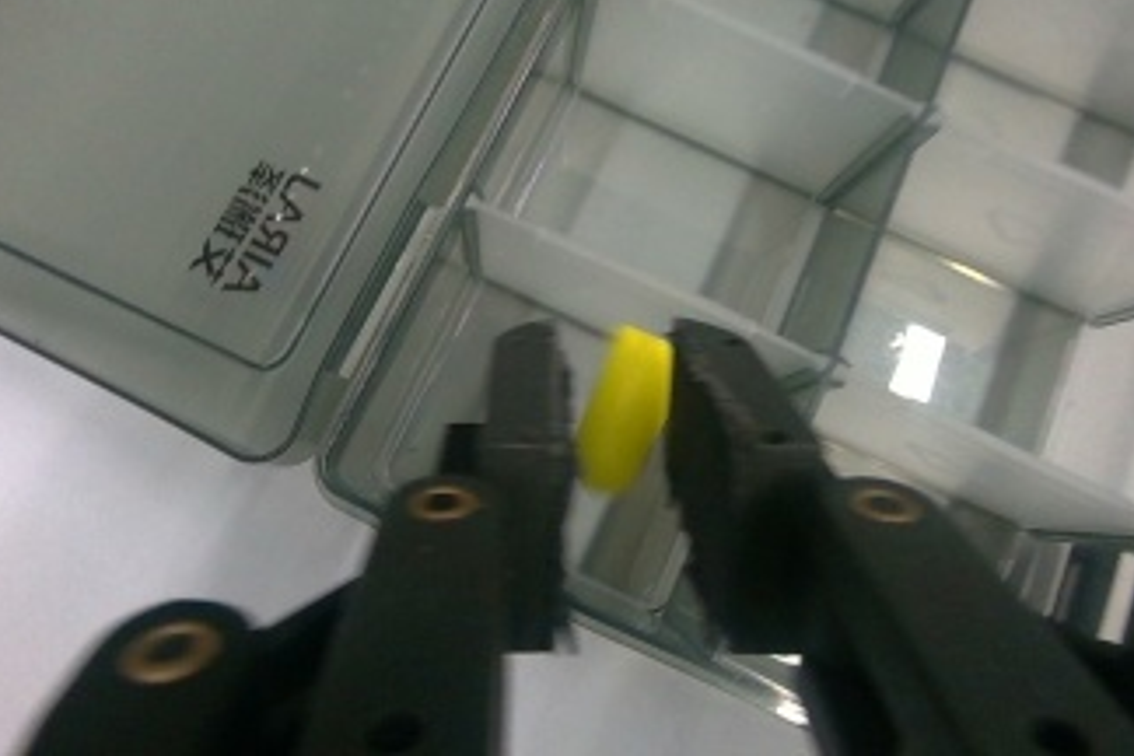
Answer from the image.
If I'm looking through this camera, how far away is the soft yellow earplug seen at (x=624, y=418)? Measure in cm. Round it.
9 centimeters
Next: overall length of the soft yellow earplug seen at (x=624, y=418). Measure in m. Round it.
0.02 meters
